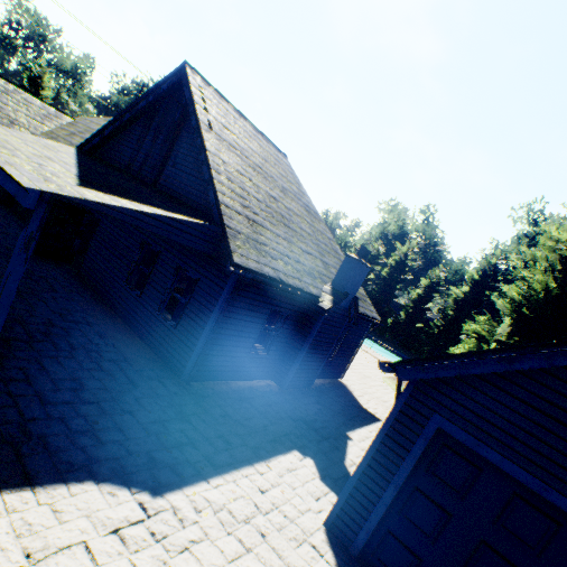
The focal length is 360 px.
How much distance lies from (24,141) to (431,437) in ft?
41.9

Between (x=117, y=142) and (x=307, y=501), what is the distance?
1326 centimetres

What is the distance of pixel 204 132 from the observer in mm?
10154

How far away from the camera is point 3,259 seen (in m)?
11.3

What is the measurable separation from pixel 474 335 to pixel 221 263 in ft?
116

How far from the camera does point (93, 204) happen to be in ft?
21.5

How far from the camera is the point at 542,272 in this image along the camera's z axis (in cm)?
3419

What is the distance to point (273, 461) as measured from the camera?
776 centimetres

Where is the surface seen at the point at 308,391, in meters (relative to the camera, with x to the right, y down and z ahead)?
(0.96, 4.14, 13.36)

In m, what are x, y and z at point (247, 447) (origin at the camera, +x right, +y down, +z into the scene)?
(-0.82, 3.69, 7.75)

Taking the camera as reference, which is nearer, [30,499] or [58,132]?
[30,499]

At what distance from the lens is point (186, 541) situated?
15.7 ft

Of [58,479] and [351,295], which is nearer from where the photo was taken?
[58,479]

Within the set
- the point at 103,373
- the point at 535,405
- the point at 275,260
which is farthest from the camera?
the point at 275,260

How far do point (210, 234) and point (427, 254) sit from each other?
70065 mm

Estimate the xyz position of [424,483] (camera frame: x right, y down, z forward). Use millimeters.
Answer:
(2371, 3381, 5808)

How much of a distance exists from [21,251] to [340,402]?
37.9 ft

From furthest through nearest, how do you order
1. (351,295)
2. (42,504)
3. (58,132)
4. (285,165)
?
(58,132) → (285,165) → (351,295) → (42,504)

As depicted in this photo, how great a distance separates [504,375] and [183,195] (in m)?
9.21

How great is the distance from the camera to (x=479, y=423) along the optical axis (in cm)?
556

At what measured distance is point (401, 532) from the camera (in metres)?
5.81

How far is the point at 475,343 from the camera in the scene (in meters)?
34.8

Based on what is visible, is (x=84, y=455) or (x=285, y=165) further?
(x=285, y=165)
